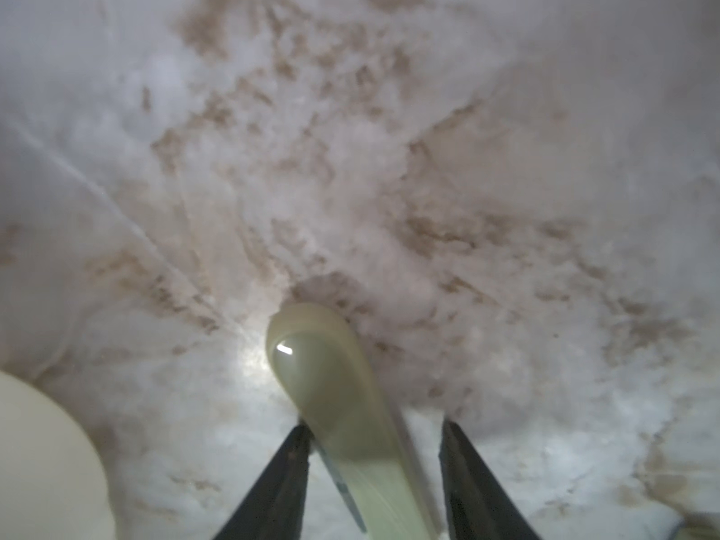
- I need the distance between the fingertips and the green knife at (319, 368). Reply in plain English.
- Roughly 0.033 m.
